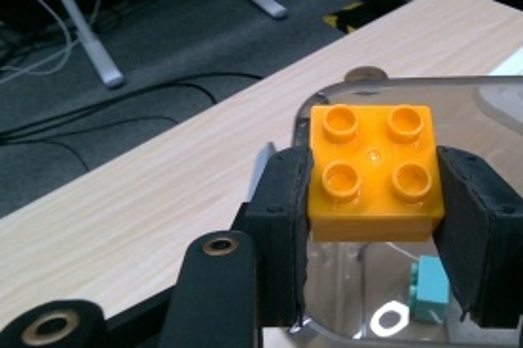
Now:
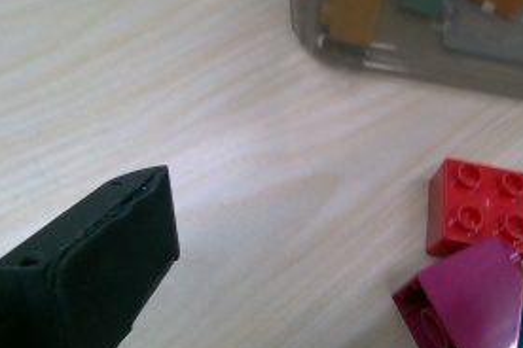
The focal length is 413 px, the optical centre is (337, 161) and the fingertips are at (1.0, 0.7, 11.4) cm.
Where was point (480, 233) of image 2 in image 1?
out of view
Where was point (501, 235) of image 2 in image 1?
out of view
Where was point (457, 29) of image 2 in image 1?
[457, 331]
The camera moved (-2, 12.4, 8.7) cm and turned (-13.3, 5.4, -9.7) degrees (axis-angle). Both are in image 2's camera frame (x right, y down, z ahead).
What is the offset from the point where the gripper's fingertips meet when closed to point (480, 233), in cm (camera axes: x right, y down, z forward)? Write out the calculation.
Same point in image 1: out of view, so can't triangulate
Depth ≈ 13.9 cm
Right of the camera = (x - centre x) × depth / focal length = (480 - 337) × 13.9 / 413 = 4.8 cm
Down from the camera = (y - centre y) × depth / focal length = (233 - 161) × 13.9 / 413 = 2.4 cm
From the fingertips = (right, down, depth) - fingertips = (4.8, 2.4, 13.9) - (1.0, 0.7, 11.4) = (3.8, 1.7, 2.5) cm
Between the fingers? no
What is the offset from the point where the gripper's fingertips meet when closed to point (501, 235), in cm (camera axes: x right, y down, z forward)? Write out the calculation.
Same point in image 1: out of view, so can't triangulate
Depth ≈ 13.9 cm
Right of the camera = (x - centre x) × depth / focal length = (501 - 337) × 13.9 / 413 = 5.5 cm
Down from the camera = (y - centre y) × depth / focal length = (235 - 161) × 13.9 / 413 = 2.5 cm
From the fingertips = (right, down, depth) - fingertips = (5.5, 2.5, 13.9) - (1.0, 0.7, 11.4) = (4.5, 1.8, 2.5) cm
Between the fingers? no
